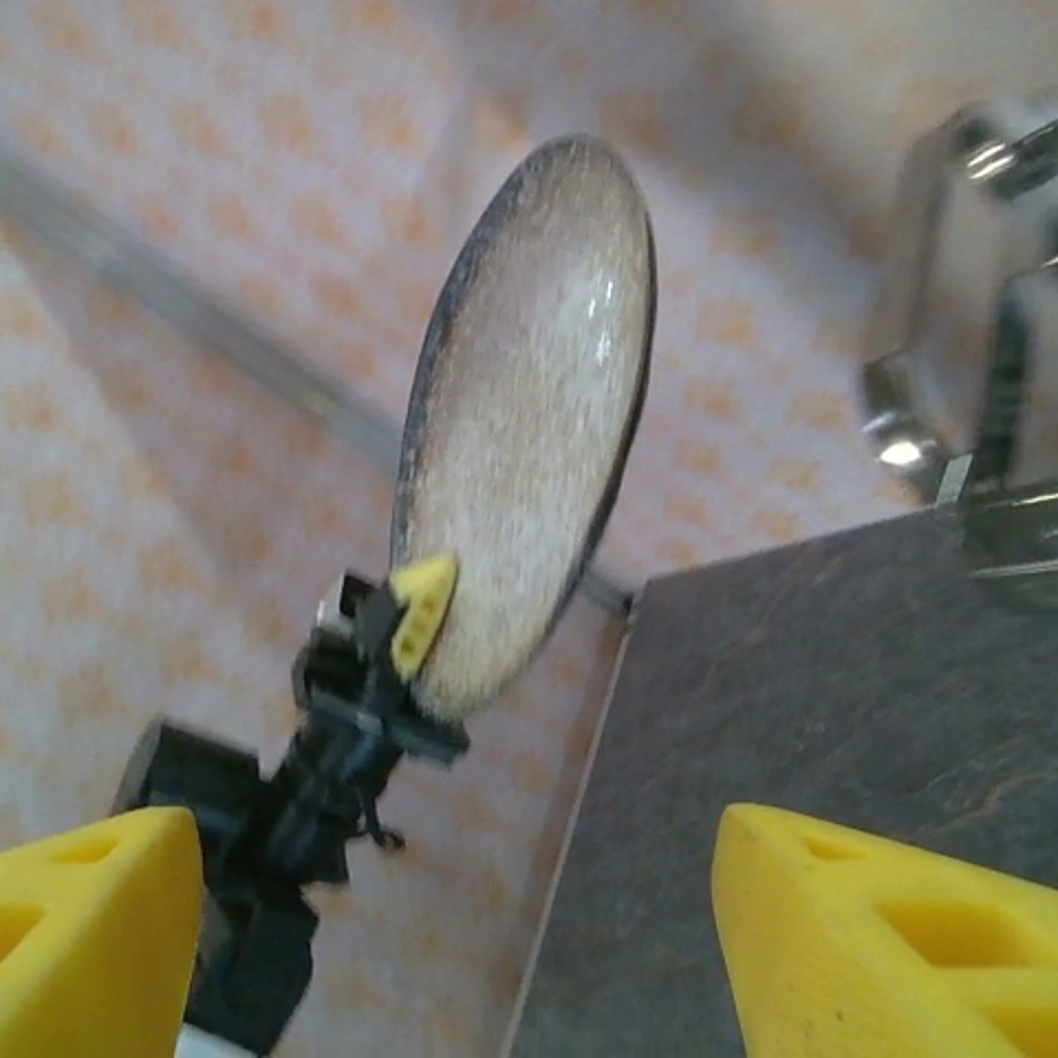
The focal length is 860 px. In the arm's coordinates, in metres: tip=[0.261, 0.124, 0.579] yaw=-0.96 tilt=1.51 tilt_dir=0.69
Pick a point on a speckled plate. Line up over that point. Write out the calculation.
Speckled plate: at (530, 422)
Spot straight below the gripper: right of the picture
Offset right in the picture ≈ -0.048 m
Offset up in the picture ≈ 0.305 m
Picture right, in the arm's axes = (cos(yaw), sin(yaw)) = (cos(-0.96), sin(-0.96)) = (0.574, -0.819)
Picture up, in the arm's axes = (-sin(yaw), cos(yaw)) = (0.819, 0.574)
Move = offset right · picture right + offset up · picture up = -0.048 · (0.574, -0.819) + 0.305 · (0.819, 0.574) = (0.222, 0.214) m
Target = tip + move = (0.261, 0.124) + (0.222, 0.214) = (0.483, 0.338) m
Length of the move = √(0.222² + 0.214²) = 0.308 m
Lined up to begin with (within 0.02 m)? 0.308 ≥ 0.02, so no
